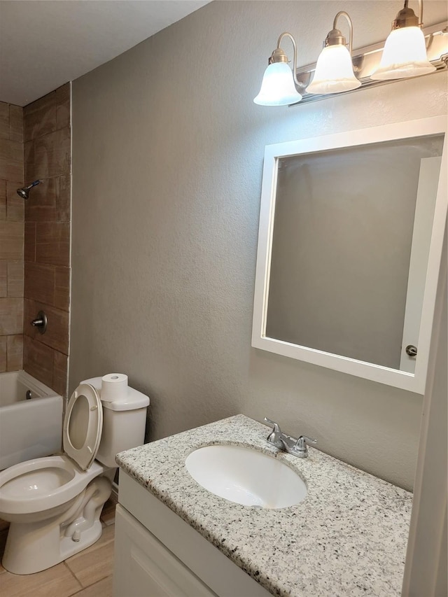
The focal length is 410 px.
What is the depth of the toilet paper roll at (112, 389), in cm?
199.4
